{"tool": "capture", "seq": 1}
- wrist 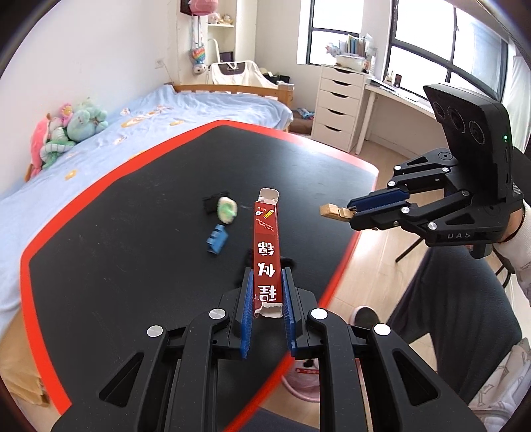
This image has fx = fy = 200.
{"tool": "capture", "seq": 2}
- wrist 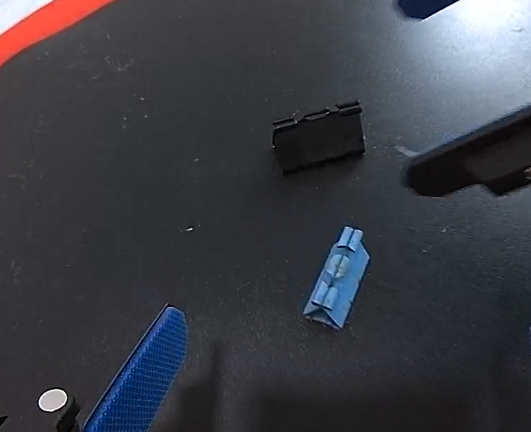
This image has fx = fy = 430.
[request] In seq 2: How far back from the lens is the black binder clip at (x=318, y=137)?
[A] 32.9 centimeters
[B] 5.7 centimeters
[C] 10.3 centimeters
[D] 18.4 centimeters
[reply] [D] 18.4 centimeters
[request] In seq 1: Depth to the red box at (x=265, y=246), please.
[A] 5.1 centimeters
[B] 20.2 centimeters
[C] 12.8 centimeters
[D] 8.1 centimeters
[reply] [C] 12.8 centimeters
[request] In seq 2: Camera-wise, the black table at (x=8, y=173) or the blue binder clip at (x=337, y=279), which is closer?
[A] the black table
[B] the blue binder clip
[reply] [B] the blue binder clip
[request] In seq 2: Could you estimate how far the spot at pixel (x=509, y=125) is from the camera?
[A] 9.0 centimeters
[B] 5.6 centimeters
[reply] [A] 9.0 centimeters
